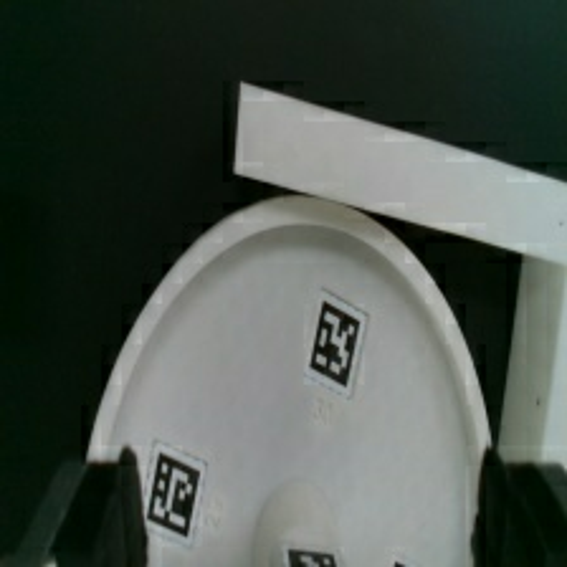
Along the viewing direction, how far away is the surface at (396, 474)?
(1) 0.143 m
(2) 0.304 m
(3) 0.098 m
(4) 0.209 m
(4)
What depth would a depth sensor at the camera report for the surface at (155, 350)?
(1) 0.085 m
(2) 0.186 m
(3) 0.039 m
(2)
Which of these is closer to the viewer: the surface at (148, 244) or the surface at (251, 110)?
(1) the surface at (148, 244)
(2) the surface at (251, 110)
(2)
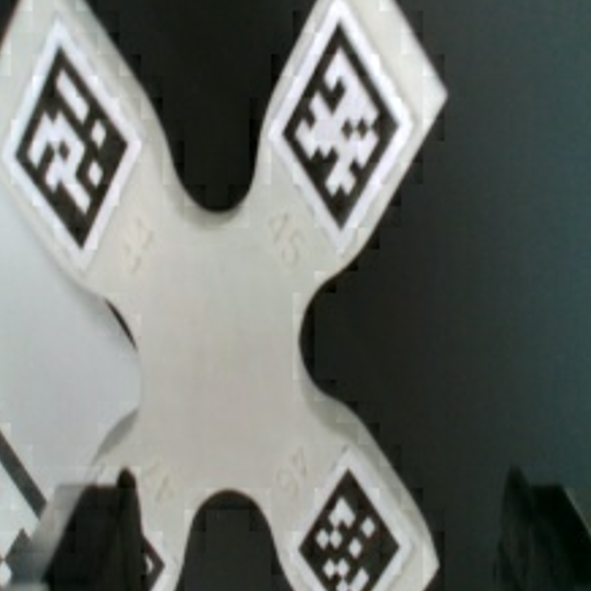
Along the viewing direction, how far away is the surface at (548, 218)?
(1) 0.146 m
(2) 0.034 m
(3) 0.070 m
(1)
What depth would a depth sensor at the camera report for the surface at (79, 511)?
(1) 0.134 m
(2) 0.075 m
(2)
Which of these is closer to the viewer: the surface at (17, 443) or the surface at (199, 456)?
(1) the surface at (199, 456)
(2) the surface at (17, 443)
(1)
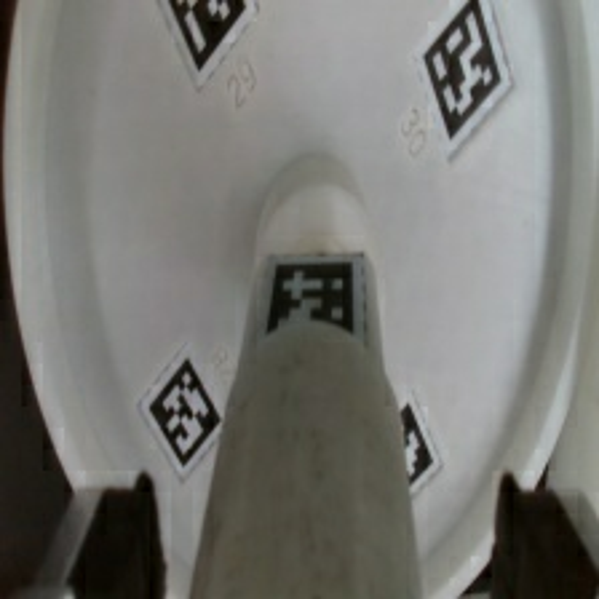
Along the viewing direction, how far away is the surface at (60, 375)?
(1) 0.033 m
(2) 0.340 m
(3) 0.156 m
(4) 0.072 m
(3)
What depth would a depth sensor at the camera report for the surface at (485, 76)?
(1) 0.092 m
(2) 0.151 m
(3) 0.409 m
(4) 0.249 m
(2)
